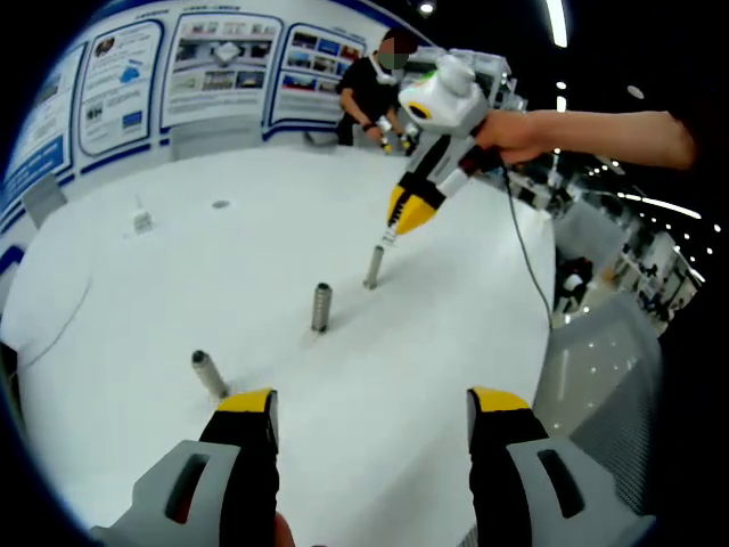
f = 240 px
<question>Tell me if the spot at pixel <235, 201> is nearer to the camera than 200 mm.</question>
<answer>no</answer>
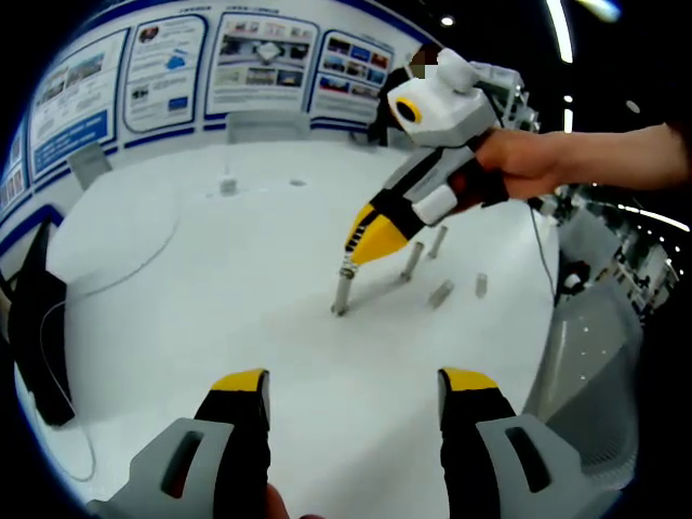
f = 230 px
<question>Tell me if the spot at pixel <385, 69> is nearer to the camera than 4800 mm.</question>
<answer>yes</answer>
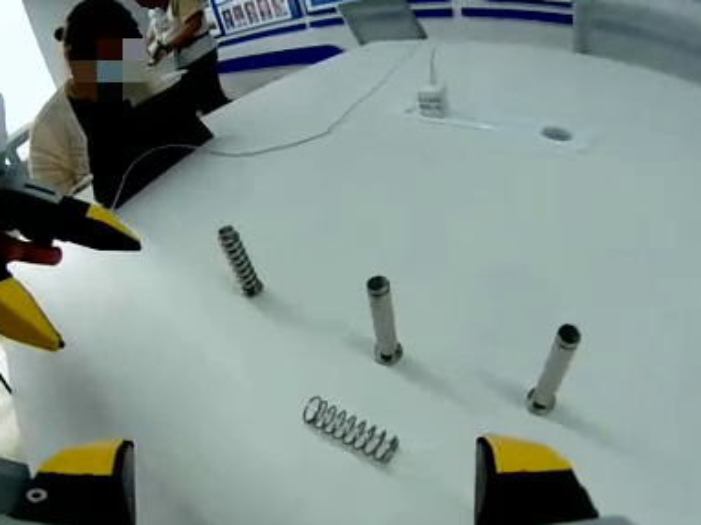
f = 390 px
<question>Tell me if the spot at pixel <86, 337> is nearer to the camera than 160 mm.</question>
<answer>no</answer>
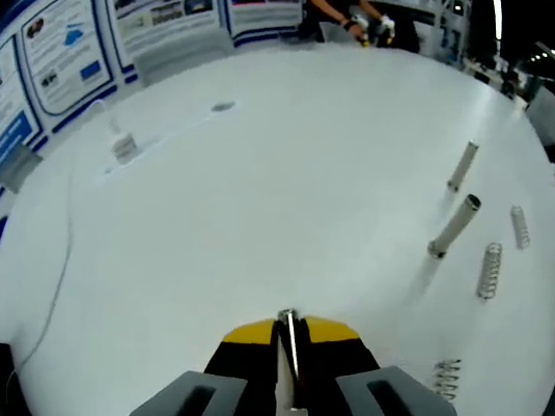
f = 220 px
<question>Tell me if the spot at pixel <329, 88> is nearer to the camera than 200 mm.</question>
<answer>no</answer>
